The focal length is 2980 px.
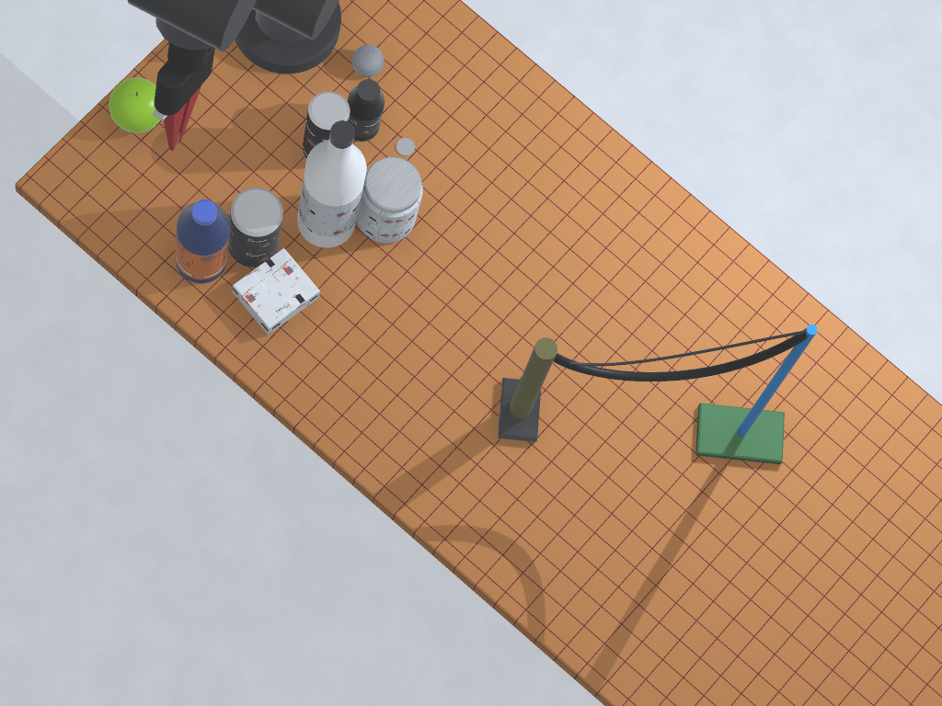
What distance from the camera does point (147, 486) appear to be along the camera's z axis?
14.715 ft

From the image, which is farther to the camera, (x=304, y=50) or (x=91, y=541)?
(x=91, y=541)

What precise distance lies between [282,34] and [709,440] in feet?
2.514

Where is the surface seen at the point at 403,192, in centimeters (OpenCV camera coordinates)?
(-8.6, -20.3, 376.5)

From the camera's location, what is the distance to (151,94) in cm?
383.0

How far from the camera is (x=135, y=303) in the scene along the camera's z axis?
4.573 m

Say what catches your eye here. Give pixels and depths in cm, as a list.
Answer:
- can [255, 226]: 372.5 cm
- jar [389, 199]: 376.0 cm

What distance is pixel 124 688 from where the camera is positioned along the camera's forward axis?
438.5 cm

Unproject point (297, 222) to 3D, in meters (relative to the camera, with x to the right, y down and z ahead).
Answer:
(-0.225, -0.170, 3.858)

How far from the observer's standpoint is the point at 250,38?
390.0 cm

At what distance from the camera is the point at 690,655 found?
3741 millimetres

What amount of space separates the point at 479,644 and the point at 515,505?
0.732 meters

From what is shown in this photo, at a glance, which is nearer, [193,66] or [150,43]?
[193,66]

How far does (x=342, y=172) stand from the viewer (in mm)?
3653

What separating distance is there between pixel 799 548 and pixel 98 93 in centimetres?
148.5

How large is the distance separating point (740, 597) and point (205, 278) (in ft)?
2.605

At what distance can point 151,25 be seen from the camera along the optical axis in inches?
185.89

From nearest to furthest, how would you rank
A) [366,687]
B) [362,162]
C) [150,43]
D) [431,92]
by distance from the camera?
1. [362,162]
2. [431,92]
3. [366,687]
4. [150,43]
